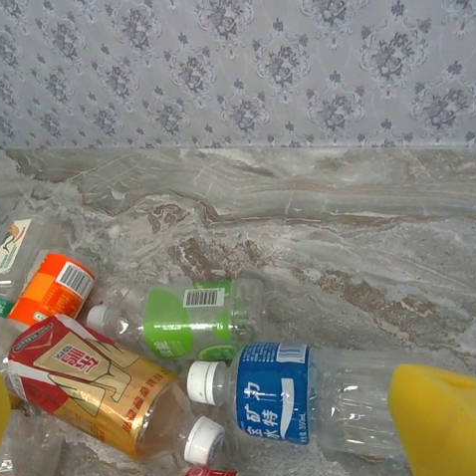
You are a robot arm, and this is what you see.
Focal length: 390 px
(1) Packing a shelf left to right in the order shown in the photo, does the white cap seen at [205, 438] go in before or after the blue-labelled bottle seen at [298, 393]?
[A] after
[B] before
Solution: B
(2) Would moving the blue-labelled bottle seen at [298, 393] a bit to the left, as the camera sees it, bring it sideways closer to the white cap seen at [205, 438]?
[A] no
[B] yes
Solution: B
